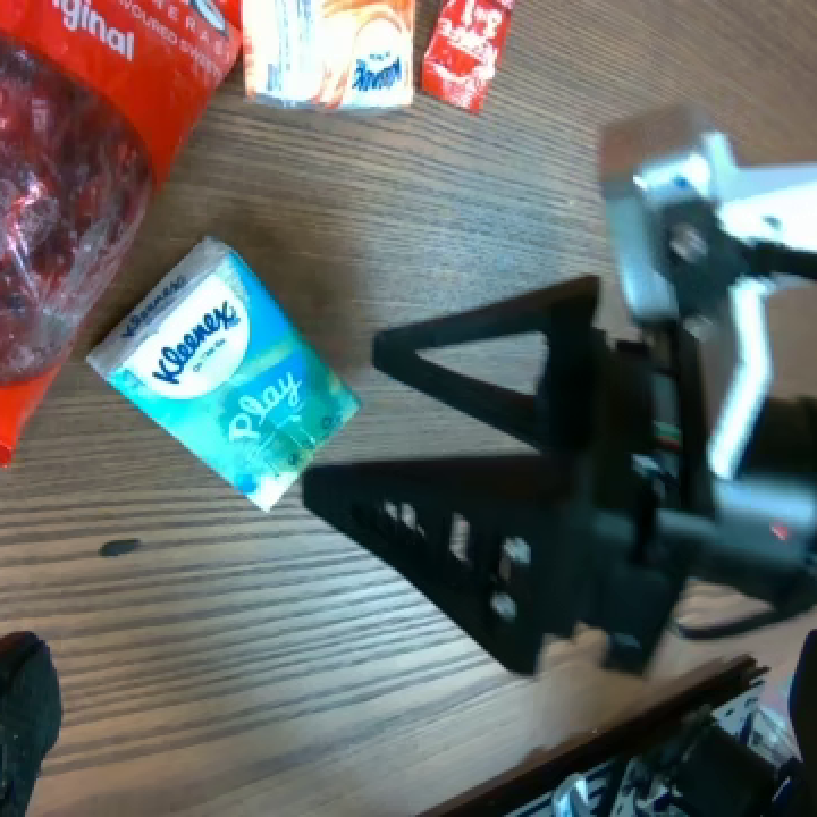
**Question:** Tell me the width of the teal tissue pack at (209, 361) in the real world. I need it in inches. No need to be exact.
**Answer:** 2 in

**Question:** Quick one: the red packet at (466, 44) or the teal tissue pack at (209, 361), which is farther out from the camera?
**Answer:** The red packet

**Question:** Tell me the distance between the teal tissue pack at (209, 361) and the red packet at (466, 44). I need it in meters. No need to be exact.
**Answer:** 0.15 m

